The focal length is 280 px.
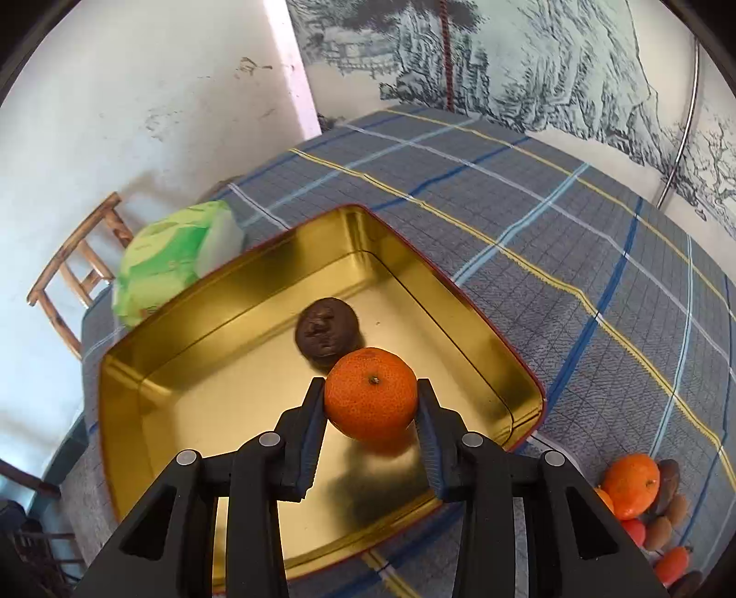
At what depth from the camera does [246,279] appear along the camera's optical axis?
0.610 ft

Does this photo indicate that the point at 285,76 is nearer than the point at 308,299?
No

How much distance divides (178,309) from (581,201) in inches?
16.02

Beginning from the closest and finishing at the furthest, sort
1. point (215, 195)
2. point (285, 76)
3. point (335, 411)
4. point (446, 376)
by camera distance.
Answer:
point (335, 411), point (446, 376), point (215, 195), point (285, 76)

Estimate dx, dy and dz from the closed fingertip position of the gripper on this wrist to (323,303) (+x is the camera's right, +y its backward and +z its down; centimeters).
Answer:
(-2.8, -4.0, -4.2)

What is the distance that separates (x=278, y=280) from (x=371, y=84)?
0.672 metres

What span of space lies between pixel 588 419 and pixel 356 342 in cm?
16.1

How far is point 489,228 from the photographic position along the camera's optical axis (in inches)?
8.87

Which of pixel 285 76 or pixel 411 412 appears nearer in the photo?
pixel 411 412

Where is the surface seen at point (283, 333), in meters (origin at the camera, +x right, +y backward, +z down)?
(-0.060, -0.192, 0.015)

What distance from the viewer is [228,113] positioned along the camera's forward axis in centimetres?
63.9

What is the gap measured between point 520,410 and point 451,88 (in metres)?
0.629

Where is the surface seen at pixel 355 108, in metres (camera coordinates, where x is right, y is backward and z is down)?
(-0.037, -0.658, -0.581)

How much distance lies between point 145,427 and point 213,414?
7.4 cm

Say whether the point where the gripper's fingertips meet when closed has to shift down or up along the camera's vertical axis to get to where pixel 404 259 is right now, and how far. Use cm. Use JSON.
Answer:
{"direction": "up", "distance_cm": 6.8}

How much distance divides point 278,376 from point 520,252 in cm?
20.6

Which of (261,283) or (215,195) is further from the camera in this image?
(215,195)

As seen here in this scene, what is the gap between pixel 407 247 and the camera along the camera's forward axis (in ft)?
0.514

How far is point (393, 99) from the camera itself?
0.563m

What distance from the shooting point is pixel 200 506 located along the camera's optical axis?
51 millimetres

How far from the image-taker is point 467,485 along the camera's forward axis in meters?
0.061

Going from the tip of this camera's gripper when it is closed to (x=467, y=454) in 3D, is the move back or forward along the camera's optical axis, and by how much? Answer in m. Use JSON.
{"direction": "back", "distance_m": 0.060}

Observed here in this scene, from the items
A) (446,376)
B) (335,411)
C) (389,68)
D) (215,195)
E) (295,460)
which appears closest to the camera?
(295,460)

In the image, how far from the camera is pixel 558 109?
1.087ft

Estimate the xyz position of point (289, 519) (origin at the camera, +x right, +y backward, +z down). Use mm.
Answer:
(-44, -123, 116)

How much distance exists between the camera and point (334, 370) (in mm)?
117

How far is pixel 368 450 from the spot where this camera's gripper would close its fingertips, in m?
0.042
